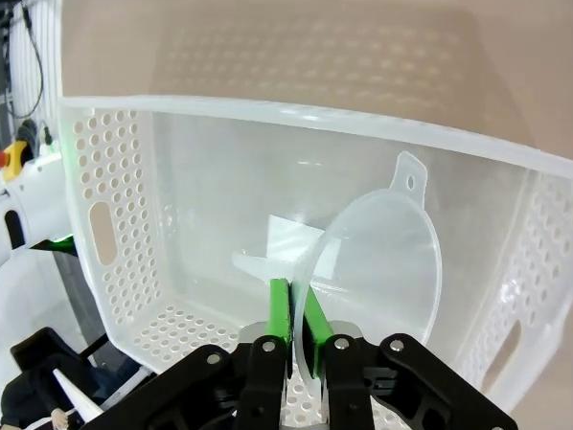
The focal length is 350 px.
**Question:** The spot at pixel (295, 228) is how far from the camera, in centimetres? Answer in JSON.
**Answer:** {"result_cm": 23.0}

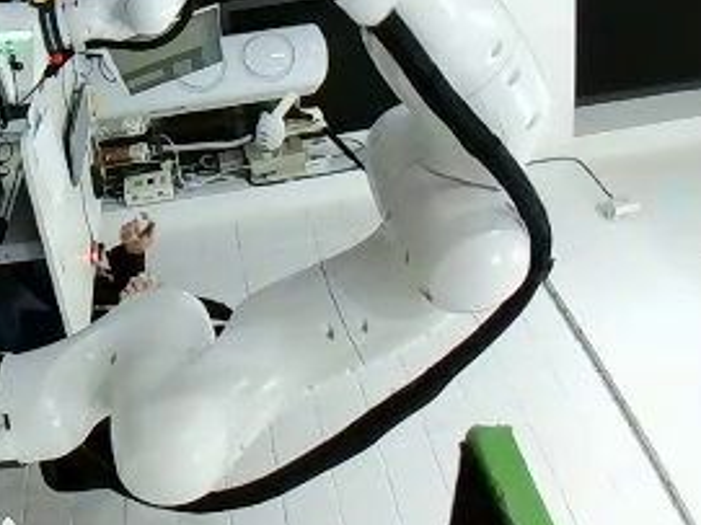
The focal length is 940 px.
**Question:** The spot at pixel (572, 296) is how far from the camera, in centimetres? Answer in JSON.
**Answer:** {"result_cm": 420.9}

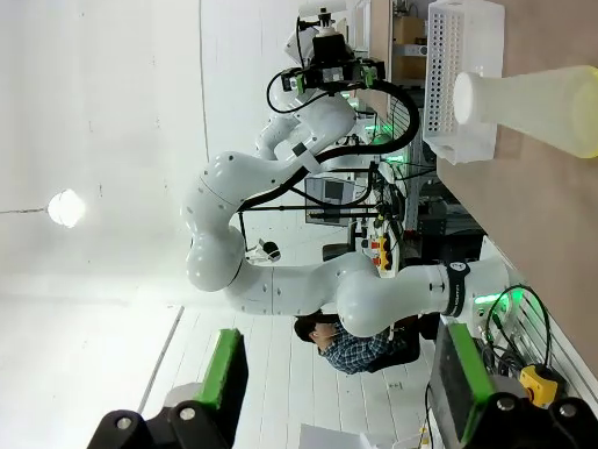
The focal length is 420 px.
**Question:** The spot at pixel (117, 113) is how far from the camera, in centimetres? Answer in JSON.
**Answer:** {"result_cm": 446.0}

